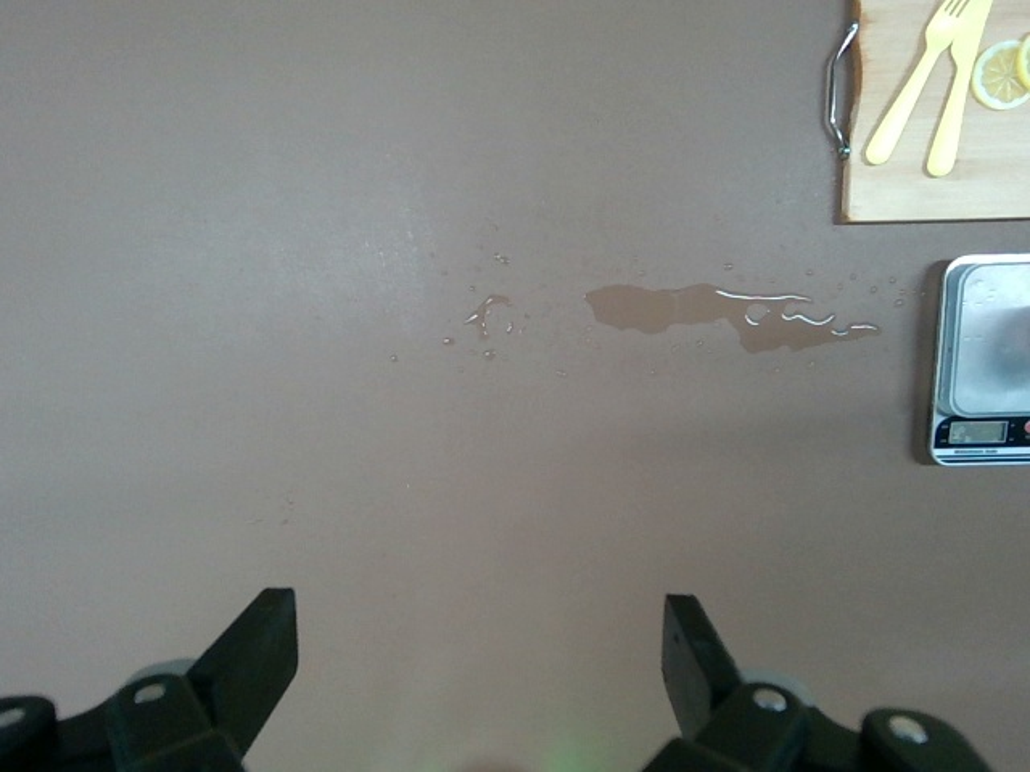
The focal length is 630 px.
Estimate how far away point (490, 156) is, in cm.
59.1
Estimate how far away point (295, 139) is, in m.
0.59
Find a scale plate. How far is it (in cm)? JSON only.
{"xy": [982, 373], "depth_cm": 57.8}
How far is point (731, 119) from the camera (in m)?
0.58
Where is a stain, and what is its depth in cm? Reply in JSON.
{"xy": [766, 322], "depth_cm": 61.3}
